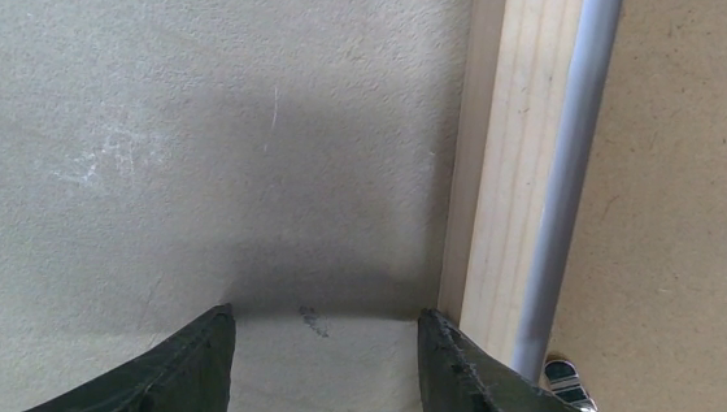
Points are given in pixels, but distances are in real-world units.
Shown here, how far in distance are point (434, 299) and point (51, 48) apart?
108 millimetres

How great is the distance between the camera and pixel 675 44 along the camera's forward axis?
128mm

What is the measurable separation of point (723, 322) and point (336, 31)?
143 mm

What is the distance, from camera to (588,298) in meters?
0.157

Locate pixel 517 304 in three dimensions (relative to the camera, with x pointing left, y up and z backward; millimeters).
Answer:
(-40, -26, -144)

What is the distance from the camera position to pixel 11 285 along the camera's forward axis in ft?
0.450

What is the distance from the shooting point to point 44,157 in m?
0.124

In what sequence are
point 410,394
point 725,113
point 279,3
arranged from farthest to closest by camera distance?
point 410,394 > point 725,113 > point 279,3

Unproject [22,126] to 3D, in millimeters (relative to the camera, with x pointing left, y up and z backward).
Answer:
(74, 17, -121)

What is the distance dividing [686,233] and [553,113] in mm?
59

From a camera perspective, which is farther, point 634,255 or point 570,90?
point 634,255

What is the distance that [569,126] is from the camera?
12.8cm

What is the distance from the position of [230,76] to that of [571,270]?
4.01 inches

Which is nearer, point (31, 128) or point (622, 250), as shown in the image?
point (31, 128)

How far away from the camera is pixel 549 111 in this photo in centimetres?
12.5

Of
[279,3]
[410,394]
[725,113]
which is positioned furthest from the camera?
[410,394]

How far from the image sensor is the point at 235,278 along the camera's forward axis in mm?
143

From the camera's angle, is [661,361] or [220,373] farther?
[661,361]

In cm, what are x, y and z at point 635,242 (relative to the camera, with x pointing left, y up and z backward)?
(-7.3, -1.0, -15.0)

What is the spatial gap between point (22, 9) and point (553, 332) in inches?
6.02

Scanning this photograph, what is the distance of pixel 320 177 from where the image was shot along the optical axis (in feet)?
0.436

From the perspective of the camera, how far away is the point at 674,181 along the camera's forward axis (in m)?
0.143

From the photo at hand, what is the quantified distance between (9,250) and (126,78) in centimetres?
5.4
